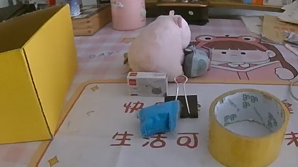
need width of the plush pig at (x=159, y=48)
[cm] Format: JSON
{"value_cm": 7}
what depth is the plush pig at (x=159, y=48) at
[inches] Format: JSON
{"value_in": 14}
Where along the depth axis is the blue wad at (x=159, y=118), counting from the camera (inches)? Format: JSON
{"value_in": 12}
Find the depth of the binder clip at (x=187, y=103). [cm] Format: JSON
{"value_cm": 33}
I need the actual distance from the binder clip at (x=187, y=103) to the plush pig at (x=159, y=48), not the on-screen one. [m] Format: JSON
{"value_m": 0.09}
